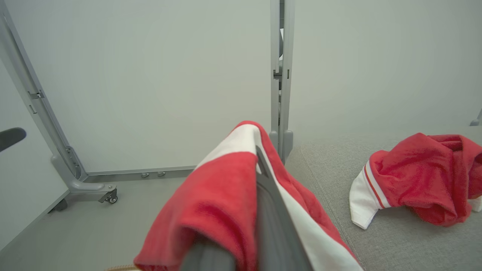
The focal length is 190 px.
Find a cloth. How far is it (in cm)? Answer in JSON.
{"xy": [422, 176], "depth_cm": 23.5}
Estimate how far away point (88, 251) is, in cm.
61.8
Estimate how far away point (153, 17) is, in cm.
63.7
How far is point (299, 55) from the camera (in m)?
0.696
